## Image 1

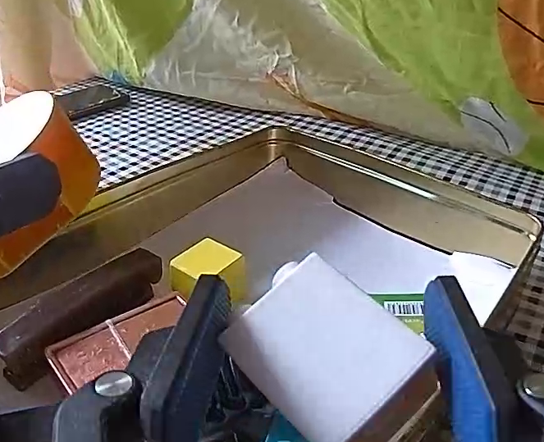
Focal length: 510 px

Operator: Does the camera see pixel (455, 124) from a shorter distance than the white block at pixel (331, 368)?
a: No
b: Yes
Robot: a: No
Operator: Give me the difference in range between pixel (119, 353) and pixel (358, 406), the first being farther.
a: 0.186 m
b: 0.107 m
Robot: b: 0.107 m
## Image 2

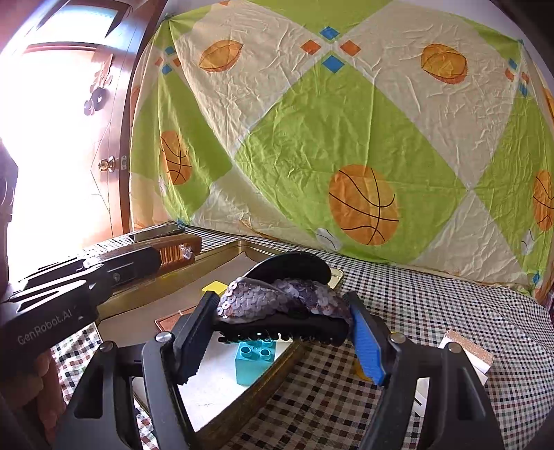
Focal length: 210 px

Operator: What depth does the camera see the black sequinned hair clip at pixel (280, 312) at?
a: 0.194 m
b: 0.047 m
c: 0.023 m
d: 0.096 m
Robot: d: 0.096 m
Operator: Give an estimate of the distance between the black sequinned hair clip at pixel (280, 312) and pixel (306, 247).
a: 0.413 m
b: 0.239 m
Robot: a: 0.413 m
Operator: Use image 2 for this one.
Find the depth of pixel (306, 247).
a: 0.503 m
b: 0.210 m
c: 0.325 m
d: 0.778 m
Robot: a: 0.503 m
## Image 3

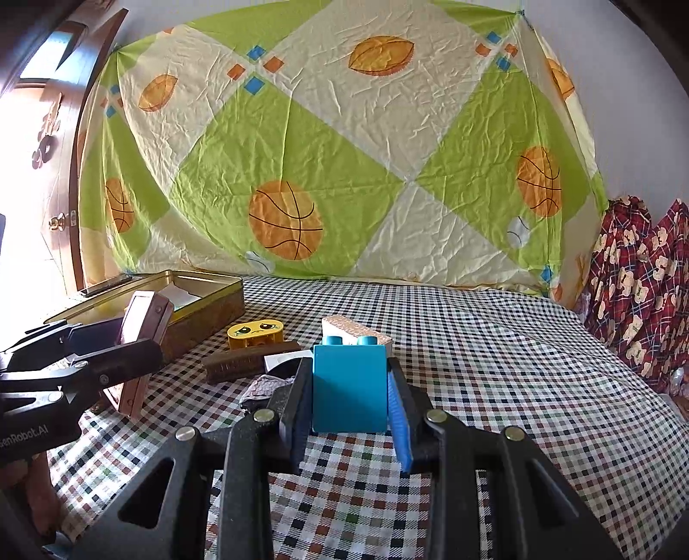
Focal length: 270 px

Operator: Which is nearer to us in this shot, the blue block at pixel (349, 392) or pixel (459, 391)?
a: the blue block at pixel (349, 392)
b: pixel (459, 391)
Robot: a: the blue block at pixel (349, 392)
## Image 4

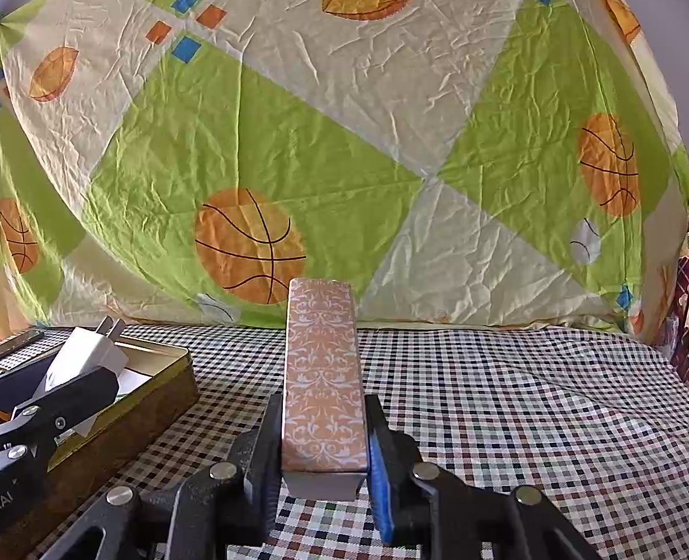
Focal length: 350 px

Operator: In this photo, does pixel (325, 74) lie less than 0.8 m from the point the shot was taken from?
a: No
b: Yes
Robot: b: Yes
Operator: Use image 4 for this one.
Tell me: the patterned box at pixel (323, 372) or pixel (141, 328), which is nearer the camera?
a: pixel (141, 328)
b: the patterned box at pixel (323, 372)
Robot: b: the patterned box at pixel (323, 372)
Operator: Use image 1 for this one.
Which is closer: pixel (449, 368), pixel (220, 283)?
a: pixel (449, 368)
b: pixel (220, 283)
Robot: a: pixel (449, 368)
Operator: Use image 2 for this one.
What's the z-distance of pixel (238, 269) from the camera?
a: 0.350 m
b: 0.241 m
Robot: a: 0.350 m
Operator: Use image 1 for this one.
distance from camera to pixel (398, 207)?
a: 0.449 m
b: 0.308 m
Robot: b: 0.308 m
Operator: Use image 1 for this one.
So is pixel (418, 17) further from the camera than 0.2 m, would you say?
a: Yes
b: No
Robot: a: Yes
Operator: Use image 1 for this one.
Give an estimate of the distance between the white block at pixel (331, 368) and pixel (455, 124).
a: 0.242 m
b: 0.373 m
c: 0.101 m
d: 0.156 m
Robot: b: 0.373 m
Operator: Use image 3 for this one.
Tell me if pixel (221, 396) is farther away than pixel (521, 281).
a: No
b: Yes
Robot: a: No
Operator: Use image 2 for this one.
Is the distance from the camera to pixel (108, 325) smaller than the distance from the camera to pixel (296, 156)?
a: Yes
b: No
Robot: a: Yes
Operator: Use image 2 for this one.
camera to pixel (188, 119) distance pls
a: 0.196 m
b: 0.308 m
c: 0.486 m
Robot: c: 0.486 m
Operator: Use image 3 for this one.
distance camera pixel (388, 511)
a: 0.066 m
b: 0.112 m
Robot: b: 0.112 m
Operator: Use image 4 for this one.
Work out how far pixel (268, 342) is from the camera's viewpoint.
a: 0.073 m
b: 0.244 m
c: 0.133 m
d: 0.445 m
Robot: d: 0.445 m
